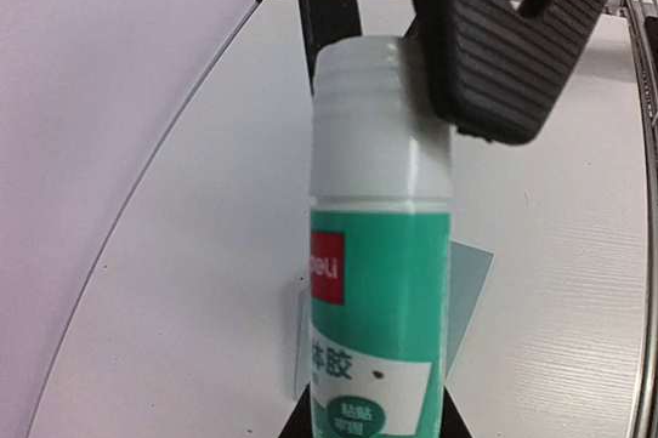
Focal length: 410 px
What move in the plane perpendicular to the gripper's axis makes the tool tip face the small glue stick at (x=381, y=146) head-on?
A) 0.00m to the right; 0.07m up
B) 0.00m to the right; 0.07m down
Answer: A
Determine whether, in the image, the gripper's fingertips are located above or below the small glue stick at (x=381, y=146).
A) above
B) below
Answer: B
